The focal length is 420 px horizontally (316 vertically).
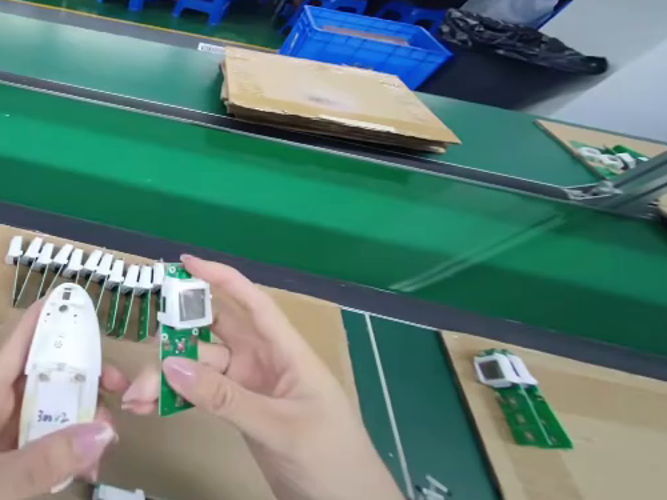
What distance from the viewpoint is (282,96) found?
712 millimetres

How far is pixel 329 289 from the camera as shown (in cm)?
53.0

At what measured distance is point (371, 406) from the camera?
0.470m

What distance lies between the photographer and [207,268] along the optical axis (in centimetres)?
23.1

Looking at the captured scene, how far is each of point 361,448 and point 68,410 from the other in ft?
0.434

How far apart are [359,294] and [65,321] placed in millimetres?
358

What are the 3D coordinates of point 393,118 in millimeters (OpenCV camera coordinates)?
(109, -286, 793)

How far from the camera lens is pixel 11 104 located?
46.3 centimetres

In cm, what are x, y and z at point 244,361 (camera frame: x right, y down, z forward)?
(-4.5, 7.7, 25.1)

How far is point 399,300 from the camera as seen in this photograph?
57.7cm

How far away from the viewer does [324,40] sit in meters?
1.725

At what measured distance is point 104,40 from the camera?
78.2 cm

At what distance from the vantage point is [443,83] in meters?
2.047

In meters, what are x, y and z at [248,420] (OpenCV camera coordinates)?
(-0.038, 0.096, 0.217)
